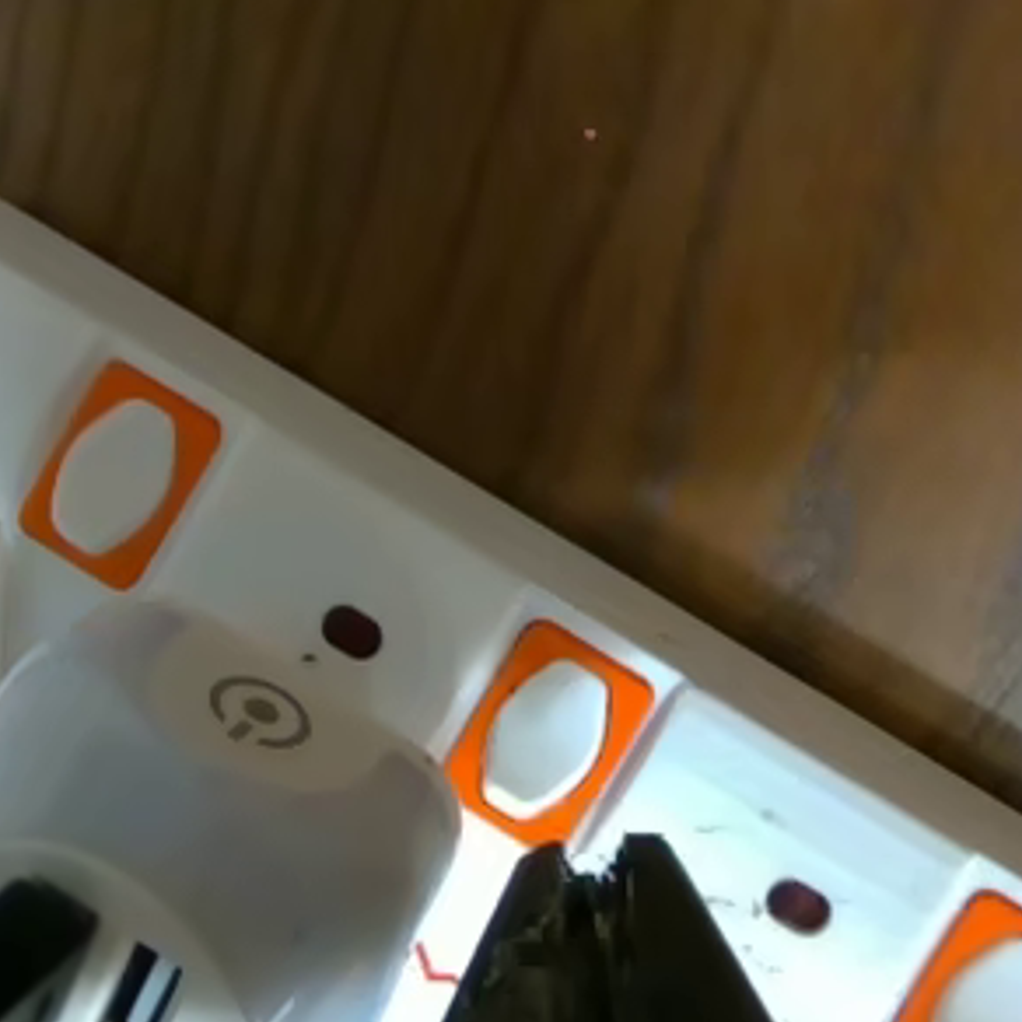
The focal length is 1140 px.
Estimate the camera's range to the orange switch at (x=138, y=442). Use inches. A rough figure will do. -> Around 5 inches.
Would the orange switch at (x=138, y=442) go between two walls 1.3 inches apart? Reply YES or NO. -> YES
